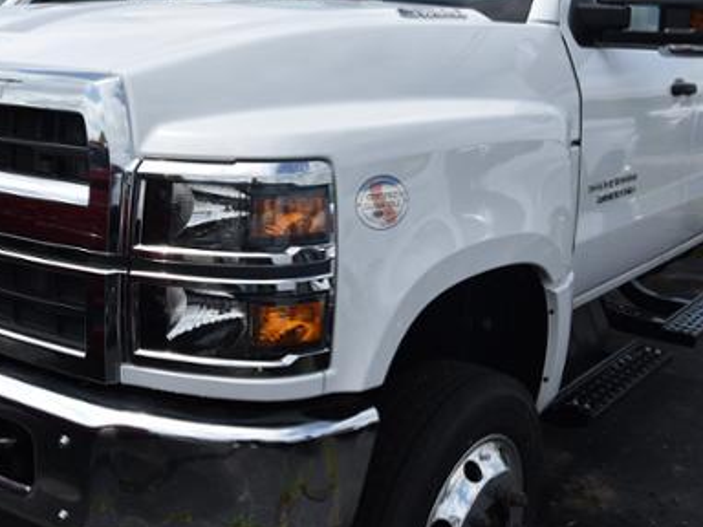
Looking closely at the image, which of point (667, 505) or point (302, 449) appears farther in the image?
point (667, 505)

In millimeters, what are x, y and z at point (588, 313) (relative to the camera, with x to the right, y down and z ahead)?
(858, 182, 3666)

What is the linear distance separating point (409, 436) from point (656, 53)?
2.08m

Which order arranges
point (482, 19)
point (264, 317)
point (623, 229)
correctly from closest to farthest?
point (264, 317), point (482, 19), point (623, 229)

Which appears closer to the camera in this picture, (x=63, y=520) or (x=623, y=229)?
(x=63, y=520)

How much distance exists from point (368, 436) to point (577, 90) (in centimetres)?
143

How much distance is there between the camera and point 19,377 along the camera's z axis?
2.07m

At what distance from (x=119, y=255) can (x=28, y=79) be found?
410mm

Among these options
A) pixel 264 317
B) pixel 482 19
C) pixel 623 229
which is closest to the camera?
pixel 264 317

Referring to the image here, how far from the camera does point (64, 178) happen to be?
1947 mm

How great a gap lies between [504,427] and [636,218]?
55.3 inches

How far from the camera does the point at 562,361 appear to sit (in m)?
2.96

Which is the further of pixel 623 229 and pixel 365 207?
pixel 623 229

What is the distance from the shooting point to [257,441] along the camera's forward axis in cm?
189

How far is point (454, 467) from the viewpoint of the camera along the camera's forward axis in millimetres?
2339

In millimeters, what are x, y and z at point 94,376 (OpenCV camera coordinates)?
(-510, 223, 1962)

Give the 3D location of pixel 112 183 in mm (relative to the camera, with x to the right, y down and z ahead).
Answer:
(-449, -150, 1861)

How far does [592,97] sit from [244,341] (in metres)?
1.64

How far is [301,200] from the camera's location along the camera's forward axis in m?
1.89

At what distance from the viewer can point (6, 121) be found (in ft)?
6.65

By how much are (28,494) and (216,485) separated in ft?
1.46

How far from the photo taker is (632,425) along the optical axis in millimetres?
4418

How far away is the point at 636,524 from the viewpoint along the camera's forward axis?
3480 mm
